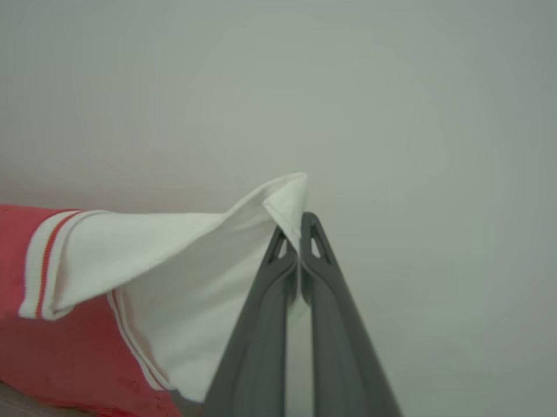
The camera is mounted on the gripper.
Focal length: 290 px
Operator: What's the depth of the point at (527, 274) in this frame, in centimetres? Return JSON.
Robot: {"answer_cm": 25.2}
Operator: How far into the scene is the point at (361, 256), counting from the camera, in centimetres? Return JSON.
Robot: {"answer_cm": 26.5}
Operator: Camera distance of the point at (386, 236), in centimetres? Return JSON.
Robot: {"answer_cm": 25.3}
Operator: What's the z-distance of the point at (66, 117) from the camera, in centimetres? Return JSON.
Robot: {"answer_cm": 24.7}
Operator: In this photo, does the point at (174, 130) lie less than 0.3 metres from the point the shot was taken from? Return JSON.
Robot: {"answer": true}
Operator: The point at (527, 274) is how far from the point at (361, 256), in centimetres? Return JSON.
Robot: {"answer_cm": 16.2}
